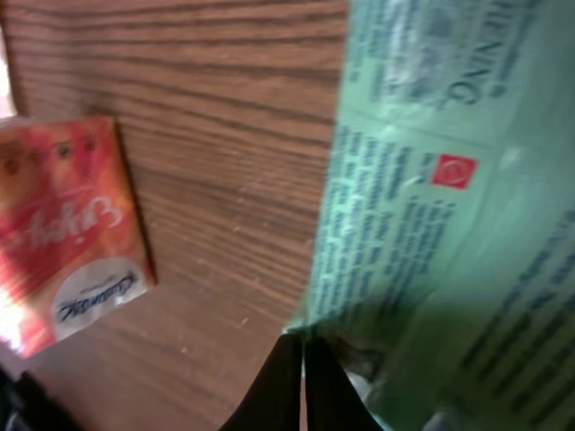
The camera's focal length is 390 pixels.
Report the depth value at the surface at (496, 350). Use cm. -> 7.5 cm
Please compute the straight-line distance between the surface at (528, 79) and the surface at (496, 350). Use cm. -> 5.1 cm
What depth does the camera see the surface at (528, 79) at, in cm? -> 5.8 cm
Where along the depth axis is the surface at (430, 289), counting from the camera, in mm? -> 79 mm
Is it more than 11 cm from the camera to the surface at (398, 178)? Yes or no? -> No
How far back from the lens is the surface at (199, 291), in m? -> 0.151 m
